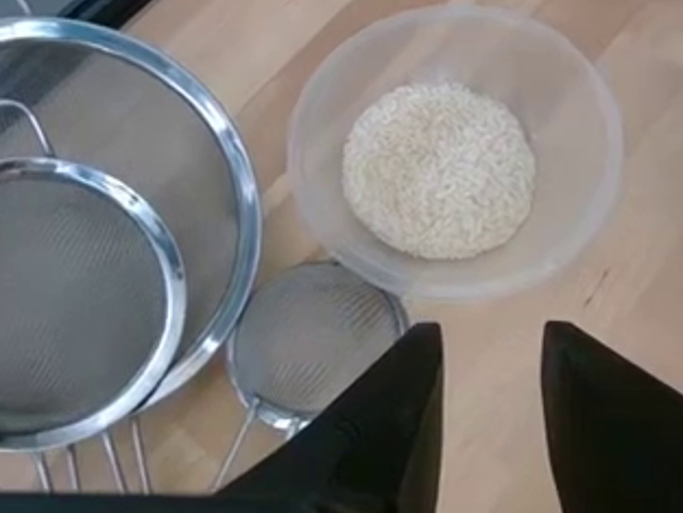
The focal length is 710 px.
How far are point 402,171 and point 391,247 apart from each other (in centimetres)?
4.1

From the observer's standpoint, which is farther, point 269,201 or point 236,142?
point 269,201

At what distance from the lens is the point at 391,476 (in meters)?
0.062

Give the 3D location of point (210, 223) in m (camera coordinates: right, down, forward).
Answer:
(-0.060, -0.016, 0.341)

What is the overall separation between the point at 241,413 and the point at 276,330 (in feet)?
0.154

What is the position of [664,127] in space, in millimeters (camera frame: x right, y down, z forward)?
(176, -70, 366)

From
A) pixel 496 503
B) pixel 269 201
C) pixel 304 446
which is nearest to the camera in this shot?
pixel 304 446

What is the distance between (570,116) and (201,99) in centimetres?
17.9

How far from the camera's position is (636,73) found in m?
0.379

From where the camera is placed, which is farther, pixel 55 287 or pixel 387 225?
pixel 387 225

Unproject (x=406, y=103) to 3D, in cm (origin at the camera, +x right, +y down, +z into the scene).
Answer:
(3.5, -8.1, 37.2)

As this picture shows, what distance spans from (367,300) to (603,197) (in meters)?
0.117

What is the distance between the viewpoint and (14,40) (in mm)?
323

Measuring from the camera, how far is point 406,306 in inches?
13.81

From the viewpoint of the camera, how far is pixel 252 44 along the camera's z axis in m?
0.418

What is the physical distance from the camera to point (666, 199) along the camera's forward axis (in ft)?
1.154

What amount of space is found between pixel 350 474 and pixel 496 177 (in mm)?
310

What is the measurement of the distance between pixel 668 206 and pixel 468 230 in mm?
107

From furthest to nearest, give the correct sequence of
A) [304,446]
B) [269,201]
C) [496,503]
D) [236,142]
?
1. [269,201]
2. [236,142]
3. [496,503]
4. [304,446]

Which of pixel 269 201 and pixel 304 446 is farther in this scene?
pixel 269 201

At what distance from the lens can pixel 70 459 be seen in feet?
1.102

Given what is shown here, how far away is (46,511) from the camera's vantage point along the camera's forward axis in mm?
38

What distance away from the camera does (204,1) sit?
1.418ft
